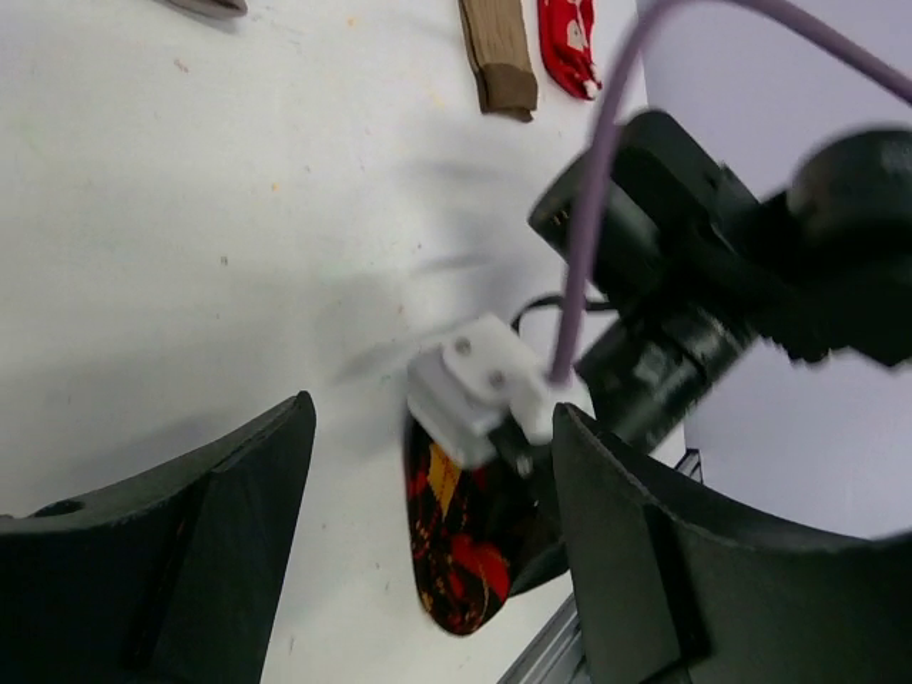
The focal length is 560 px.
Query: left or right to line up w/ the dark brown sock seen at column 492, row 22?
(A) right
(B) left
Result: A
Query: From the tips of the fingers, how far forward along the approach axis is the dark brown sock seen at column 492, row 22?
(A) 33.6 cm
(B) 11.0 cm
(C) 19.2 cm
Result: A
